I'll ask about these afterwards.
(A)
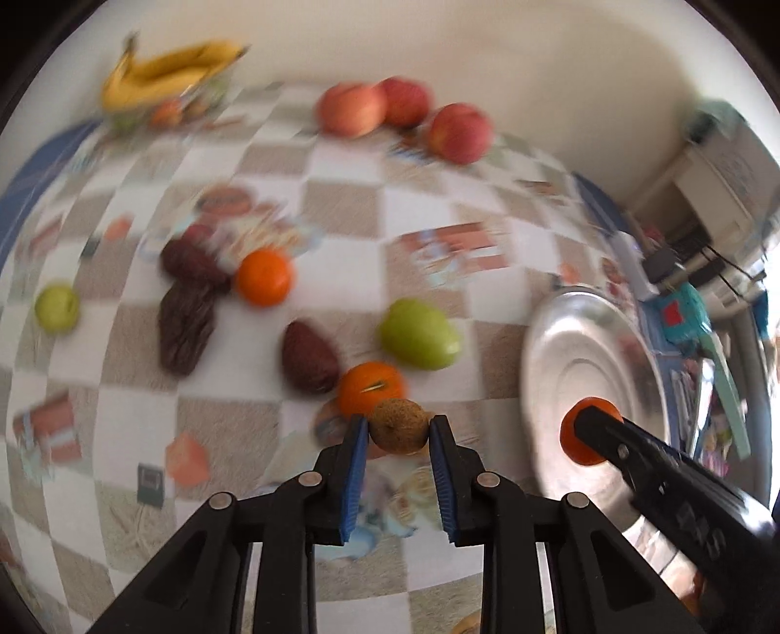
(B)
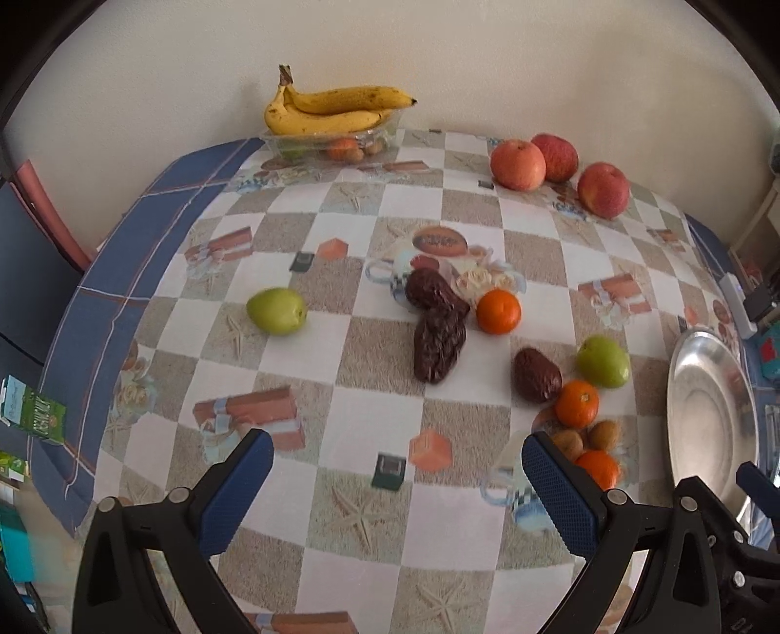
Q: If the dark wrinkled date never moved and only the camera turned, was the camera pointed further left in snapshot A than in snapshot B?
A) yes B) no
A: B
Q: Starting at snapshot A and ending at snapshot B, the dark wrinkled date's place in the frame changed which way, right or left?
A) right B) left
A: A
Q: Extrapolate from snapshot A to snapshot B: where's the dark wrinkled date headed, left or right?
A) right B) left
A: A
